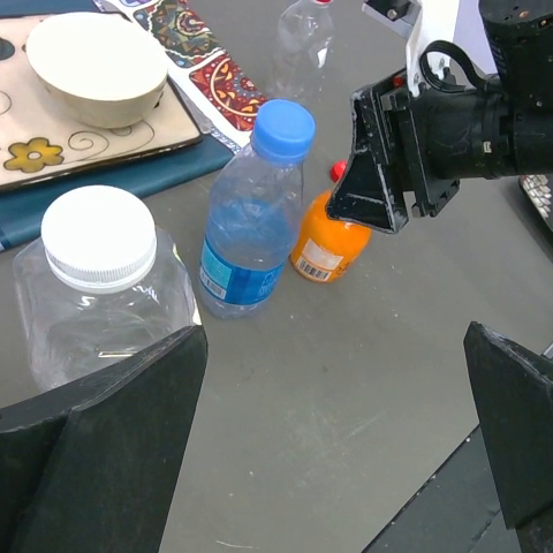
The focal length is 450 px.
If the photo were mistakenly rotated 180 degrees and then flipped left-to-right, which side of centre would the white cap at (x=98, y=230) be on, left or right? Left
In the camera image, which one lacks the other on its right side: the white cap at (x=98, y=230) or the blue cap at (x=282, y=137)? The blue cap
Should someone push the bottle at (x=257, y=204) rightward, as the camera sees it, to bring it within the gripper's reach? Yes
